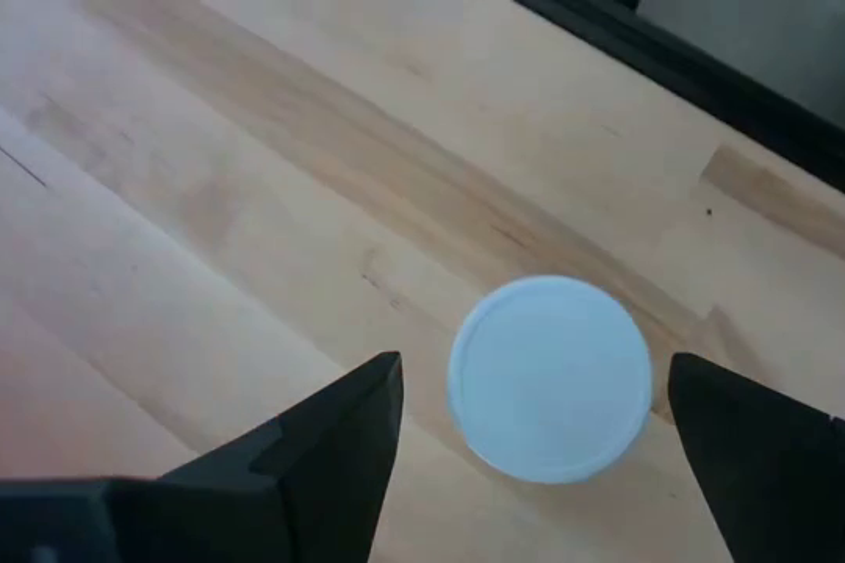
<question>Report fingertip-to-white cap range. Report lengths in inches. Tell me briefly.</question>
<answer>roughly 0.9 inches</answer>
